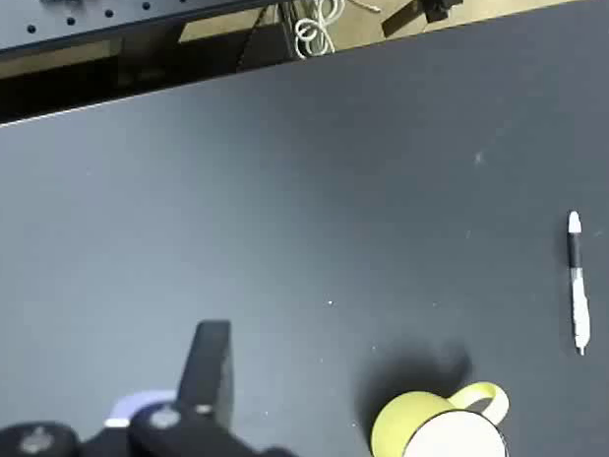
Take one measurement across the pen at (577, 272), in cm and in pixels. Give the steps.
Real size ≈ 14.1 cm
Opposite edges: (573, 211), (583, 354)
Apparent size = √((583 − 573)² + (354 − 211)²) = 143 px
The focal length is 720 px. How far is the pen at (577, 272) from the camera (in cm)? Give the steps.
Depth = focal length × real size / apparent size = 720 × 14.1 / 143 = 71.0 cm
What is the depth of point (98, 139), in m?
0.581
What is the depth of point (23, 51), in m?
0.575
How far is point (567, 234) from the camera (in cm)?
69.8
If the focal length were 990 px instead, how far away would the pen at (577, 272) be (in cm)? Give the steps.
Depth = focal length × real size / apparent size = 990 × 14.1 / 143 = 97.6 cm
